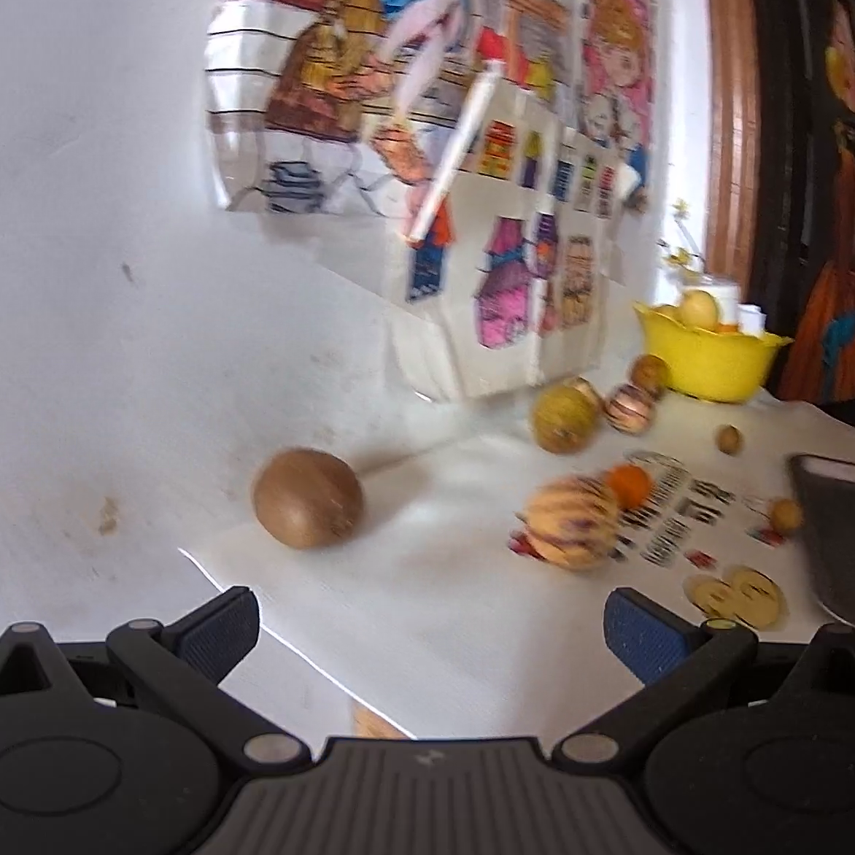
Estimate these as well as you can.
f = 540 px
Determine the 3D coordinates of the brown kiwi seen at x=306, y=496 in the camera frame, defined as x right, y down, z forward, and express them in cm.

[-6.2, 1.7, 26.5]

